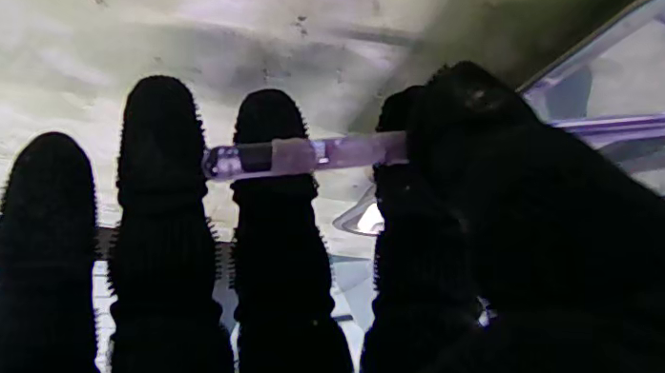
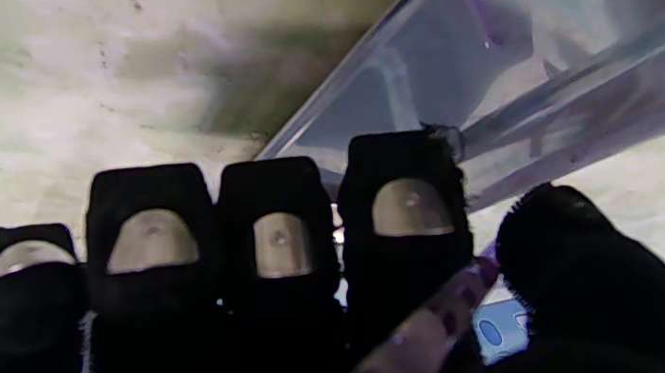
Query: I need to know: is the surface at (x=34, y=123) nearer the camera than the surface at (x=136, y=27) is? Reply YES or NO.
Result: NO
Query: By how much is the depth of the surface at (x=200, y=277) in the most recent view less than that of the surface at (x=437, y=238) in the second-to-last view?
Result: 1.0 in
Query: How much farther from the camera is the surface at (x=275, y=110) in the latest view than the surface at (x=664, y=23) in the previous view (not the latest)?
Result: 2.7 in
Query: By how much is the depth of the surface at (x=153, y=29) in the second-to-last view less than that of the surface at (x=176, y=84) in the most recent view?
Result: 0.9 in
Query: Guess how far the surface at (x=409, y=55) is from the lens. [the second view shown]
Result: ~6.0 in
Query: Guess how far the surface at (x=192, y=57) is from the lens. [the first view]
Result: ~6.0 in
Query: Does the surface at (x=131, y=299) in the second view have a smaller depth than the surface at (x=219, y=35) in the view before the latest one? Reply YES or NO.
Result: YES
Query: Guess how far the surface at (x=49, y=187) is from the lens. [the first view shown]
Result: ~3.6 in
